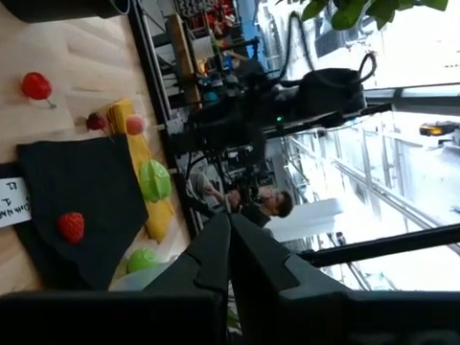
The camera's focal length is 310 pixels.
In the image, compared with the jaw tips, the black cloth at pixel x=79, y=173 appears higher.
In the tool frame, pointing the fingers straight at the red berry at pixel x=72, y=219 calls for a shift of 0.13 m to the left and 0.08 m down.
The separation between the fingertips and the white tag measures 0.21 m.
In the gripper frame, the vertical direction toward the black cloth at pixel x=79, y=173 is down.
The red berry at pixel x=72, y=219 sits 0.22 m from the gripper's fingertips.
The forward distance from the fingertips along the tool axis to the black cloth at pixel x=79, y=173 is 0.22 m.
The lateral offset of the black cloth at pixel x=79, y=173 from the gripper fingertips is 0.15 m to the left.
